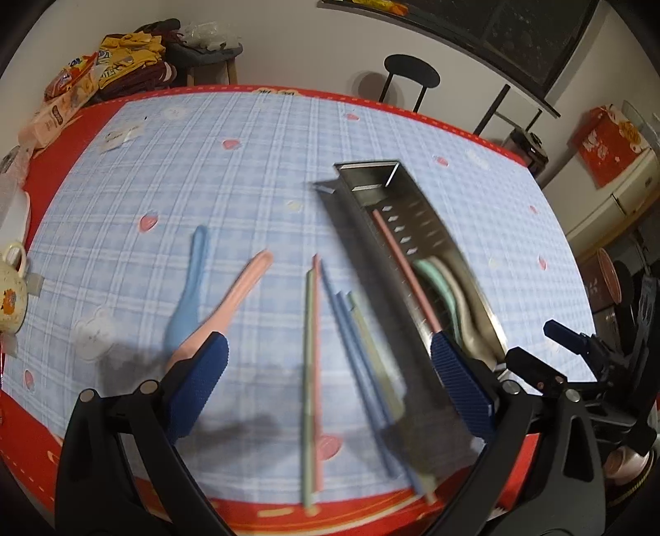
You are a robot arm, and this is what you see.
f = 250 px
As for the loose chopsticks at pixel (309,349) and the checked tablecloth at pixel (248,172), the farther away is the checked tablecloth.
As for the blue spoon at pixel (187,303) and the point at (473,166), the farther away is the point at (473,166).
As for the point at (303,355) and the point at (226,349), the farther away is the point at (303,355).
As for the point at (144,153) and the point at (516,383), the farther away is the point at (144,153).
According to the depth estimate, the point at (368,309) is 24.3 cm from the camera.
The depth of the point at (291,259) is 25.2 cm.
